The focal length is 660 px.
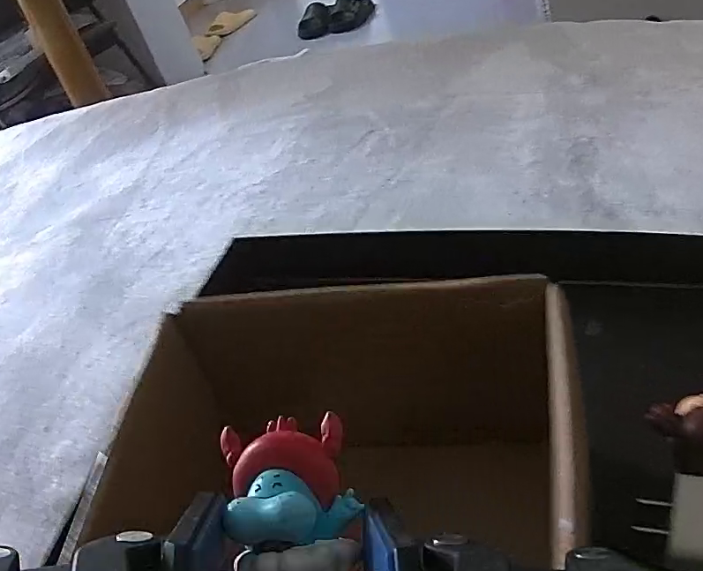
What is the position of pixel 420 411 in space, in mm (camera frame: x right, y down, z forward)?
(28, 50, 257)

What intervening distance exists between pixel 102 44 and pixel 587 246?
1593mm

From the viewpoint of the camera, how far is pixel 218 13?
8.464ft

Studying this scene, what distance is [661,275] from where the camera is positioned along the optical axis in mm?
304

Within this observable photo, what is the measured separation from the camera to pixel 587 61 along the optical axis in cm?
52.8

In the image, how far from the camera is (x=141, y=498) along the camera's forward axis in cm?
21.1

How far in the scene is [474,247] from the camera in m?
0.335

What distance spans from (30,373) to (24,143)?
53.1cm

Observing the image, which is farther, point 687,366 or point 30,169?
point 30,169

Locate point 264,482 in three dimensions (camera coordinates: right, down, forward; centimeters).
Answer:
(-1.7, 3.9, 12.5)

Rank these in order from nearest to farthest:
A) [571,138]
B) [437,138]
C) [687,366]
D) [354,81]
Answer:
[687,366] < [571,138] < [437,138] < [354,81]

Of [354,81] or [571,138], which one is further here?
[354,81]

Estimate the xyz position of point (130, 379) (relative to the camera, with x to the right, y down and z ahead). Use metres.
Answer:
(-0.129, 0.053, 0.365)

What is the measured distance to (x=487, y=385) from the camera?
0.241 metres

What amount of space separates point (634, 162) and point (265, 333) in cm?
29.4

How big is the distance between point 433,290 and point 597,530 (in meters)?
0.113

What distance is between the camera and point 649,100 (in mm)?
458

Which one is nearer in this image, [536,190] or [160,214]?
[536,190]

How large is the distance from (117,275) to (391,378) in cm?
29.0

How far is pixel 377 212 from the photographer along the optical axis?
44.3cm

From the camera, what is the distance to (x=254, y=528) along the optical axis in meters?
0.116

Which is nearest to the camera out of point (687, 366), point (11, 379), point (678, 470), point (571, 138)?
point (678, 470)

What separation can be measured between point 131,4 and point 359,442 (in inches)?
66.45
